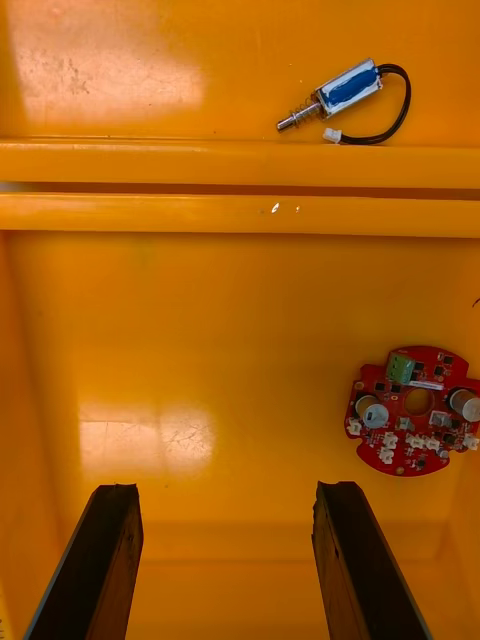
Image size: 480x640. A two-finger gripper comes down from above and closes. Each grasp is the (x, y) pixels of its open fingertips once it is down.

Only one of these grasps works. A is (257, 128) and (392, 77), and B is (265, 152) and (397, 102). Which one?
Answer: A

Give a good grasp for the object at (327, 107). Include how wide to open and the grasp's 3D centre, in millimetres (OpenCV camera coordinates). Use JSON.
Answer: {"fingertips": [[308, 67], [338, 137]], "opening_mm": 37, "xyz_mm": [48, -106, 199]}

